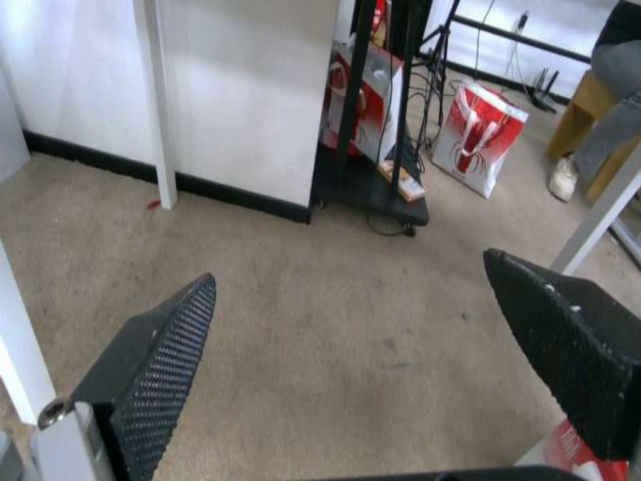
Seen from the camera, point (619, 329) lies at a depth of 7 centimeters.
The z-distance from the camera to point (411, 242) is 115 centimeters.
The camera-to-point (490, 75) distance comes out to 275 centimeters.
